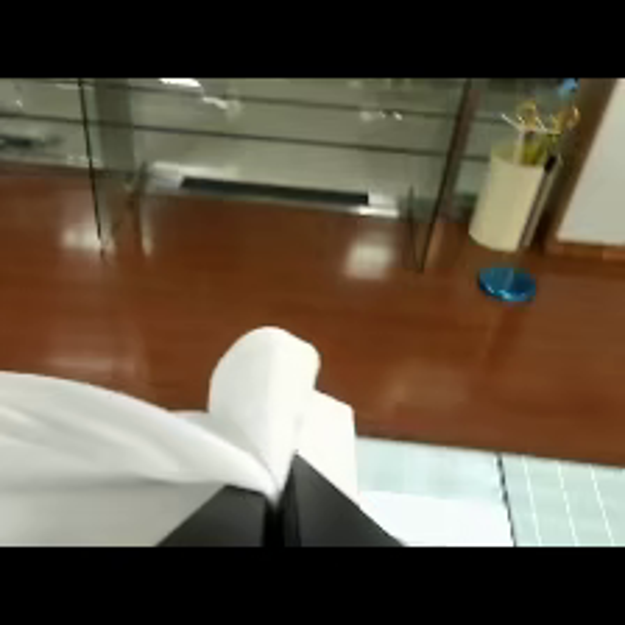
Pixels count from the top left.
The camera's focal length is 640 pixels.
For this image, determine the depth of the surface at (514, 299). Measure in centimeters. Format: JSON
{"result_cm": 105.9}
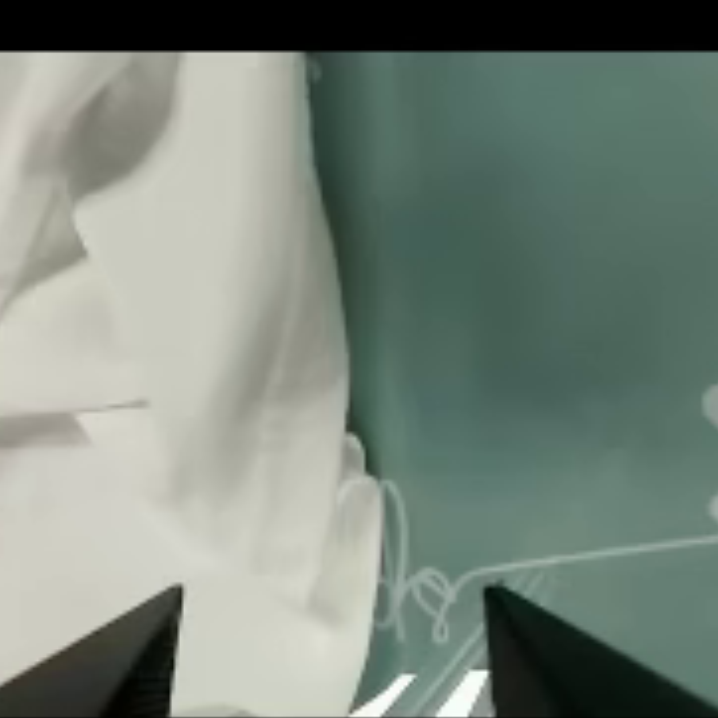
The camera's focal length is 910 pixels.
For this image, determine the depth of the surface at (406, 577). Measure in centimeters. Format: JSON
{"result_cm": 22.0}
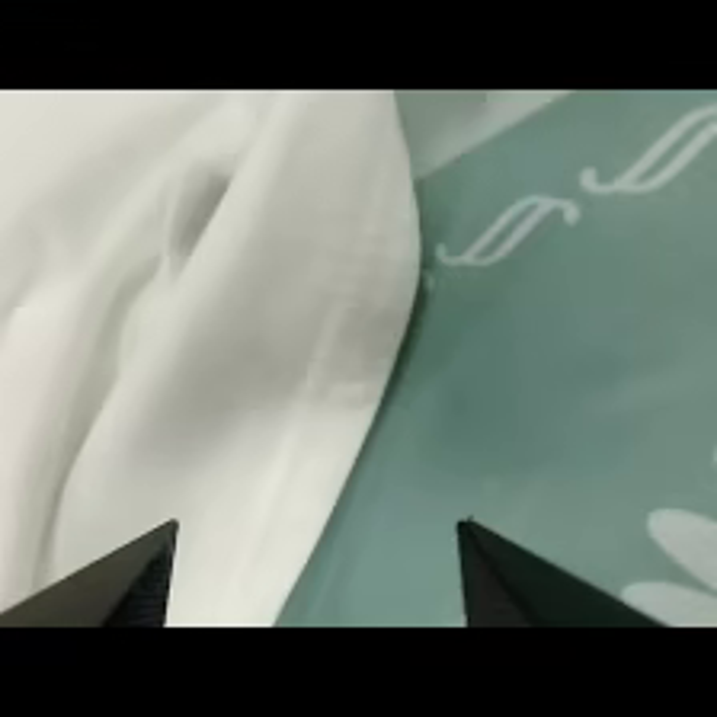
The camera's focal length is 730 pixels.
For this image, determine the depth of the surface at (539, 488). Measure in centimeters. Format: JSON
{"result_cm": 17.8}
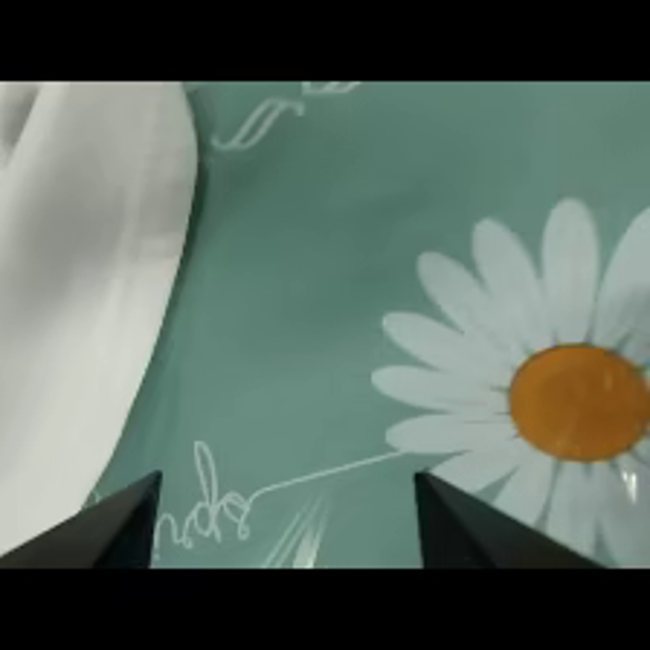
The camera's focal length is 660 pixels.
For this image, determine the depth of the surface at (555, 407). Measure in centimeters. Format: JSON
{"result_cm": 19.4}
